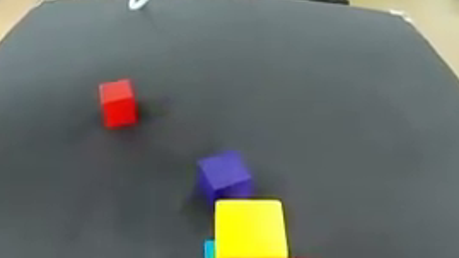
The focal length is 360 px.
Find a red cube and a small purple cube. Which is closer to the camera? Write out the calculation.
Red cube: at (116, 94), depth ≈ 29.7 cm
Small purple cube: at (224, 173), depth ≈ 25.1 cm
Depths: 25.1 < 29.7
Answer: small purple cube
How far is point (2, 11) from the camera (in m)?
2.066
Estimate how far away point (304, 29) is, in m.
0.500
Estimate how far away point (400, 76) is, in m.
0.449
